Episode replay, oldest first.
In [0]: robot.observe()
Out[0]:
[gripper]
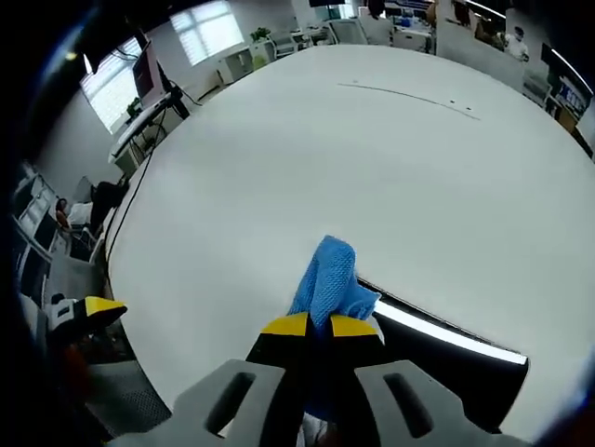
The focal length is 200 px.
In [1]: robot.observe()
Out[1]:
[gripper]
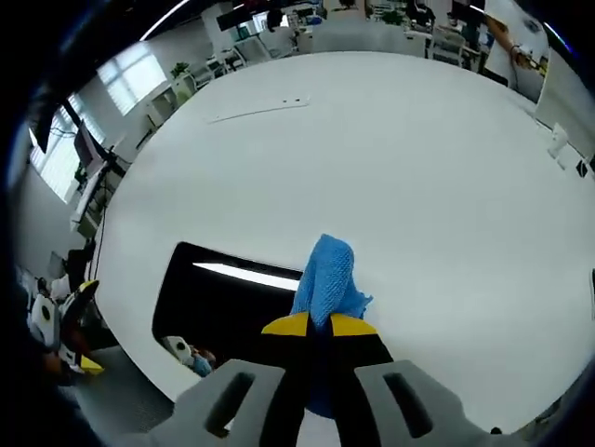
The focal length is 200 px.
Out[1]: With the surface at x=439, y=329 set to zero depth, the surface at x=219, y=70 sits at two hundred ten centimetres.
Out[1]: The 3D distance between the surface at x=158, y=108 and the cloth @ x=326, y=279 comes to four hundred eighty-eight centimetres.
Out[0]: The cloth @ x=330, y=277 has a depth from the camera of eleven centimetres.
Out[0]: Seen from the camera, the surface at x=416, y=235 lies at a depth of fifteen centimetres.
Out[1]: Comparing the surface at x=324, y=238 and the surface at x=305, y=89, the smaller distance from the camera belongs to the surface at x=324, y=238.
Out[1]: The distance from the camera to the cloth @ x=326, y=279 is eleven centimetres.
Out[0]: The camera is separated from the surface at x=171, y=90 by forty-six centimetres.
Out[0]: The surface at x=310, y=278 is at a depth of twelve centimetres.
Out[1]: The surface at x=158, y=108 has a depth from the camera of two hundred seventy centimetres.
